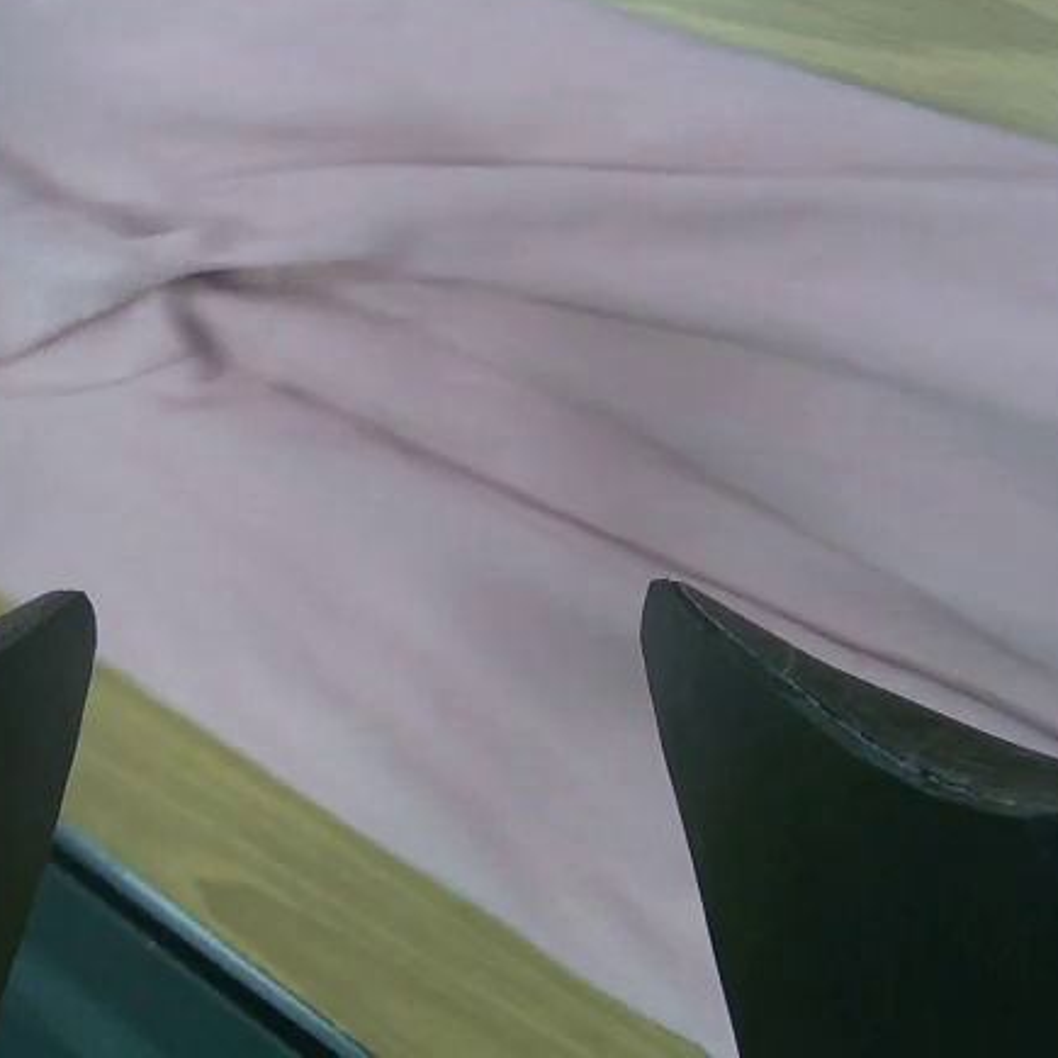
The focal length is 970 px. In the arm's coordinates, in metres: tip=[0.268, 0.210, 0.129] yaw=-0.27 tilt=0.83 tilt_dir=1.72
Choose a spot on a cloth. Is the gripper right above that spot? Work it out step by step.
Cloth: at (349, 302)
Spot straight below the gripper: (546, 506)
Gap right in the picture ~ -0.053 m
Gap up in the picture ~ 0.053 m
Picture right, in the arm's axes = (cos(yaw), sin(yaw)) = (cos(-0.27), sin(-0.27)) = (0.964, -0.267)
Picture up, in the arm's axes = (-sin(yaw), cos(yaw)) = (0.267, 0.964)
Move = gap right * picture right + gap up * picture up = -0.053 * (0.964, -0.267) + 0.053 * (0.267, 0.964) = (-0.037, 0.065) m
New position = tip + move = (0.268, 0.210) + (-0.037, 0.065) = (0.231, 0.275) m
Distance to move = sqrt((-0.037)**2 + 0.065**2) = 0.075 m
Lined up (within 0.02 m)? 0.075 >= 0.02, so no
